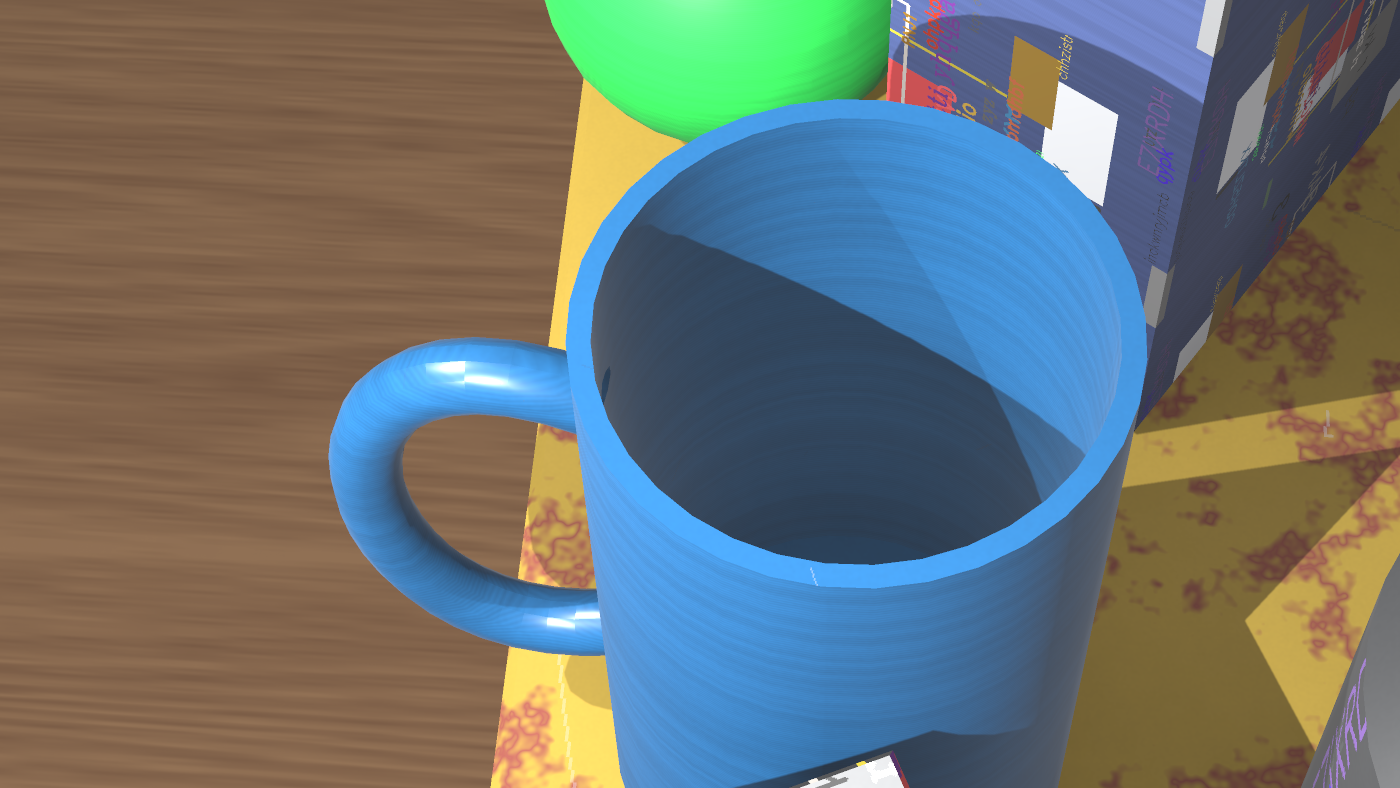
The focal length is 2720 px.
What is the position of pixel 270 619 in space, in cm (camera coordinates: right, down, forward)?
(-19.0, 10.0, 120.6)

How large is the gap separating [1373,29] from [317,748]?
32.04 inches

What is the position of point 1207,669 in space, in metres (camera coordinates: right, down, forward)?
(0.080, 0.043, 0.427)

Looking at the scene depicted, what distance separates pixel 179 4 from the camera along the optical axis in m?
1.391

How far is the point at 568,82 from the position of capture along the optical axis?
1358mm

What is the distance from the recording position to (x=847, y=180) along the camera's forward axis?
354mm

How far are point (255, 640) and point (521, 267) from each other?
0.225m

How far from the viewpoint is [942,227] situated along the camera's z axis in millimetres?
358

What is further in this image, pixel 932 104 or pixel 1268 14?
pixel 932 104

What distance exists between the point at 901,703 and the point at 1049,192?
6.6 cm

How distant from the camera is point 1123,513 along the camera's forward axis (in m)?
0.442

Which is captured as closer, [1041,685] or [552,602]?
[1041,685]

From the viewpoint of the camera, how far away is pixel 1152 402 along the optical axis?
0.448m

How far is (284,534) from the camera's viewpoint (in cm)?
122.8

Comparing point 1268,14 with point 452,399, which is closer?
point 452,399

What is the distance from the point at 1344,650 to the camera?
1.404ft

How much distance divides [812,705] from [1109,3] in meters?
0.107

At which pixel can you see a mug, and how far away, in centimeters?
(816,421), 40.6 centimeters
